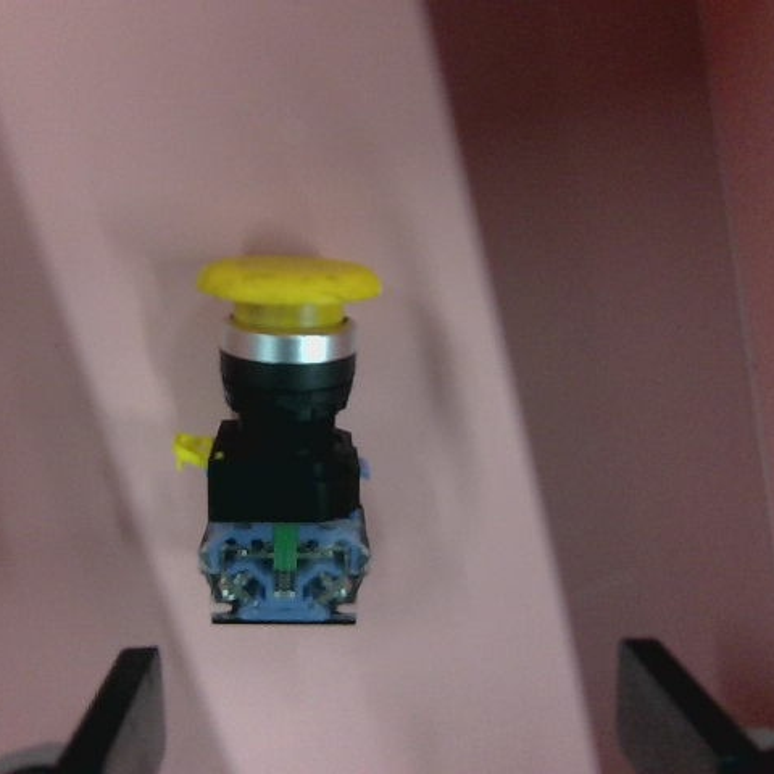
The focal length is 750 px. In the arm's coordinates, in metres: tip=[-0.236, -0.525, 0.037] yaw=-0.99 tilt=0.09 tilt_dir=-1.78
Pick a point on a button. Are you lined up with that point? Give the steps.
Button: at (287, 458)
Spot straight below the gripper: (367, 589)
Error right in the picture ≈ -0.020 m
Error up in the picture ≈ 0.044 m
Picture right, in the arm's axes = (cos(yaw), sin(yaw)) = (cos(-0.99), sin(-0.99)) = (0.549, -0.836)
Picture up, in the arm's axes = (-sin(yaw), cos(yaw)) = (0.836, 0.549)
Move = error right × picture right + error up × picture up = -0.020 × (0.549, -0.836) + 0.044 × (0.836, 0.549) = (0.026, 0.041) m
New position = tip + move = (-0.236, -0.525) + (0.026, 0.041) = (-0.210, -0.484) m
Length of the move = √(0.026² + 0.041²) = 0.049 m
Lined up (within 0.02 m)? 0.049 ≥ 0.02, so no
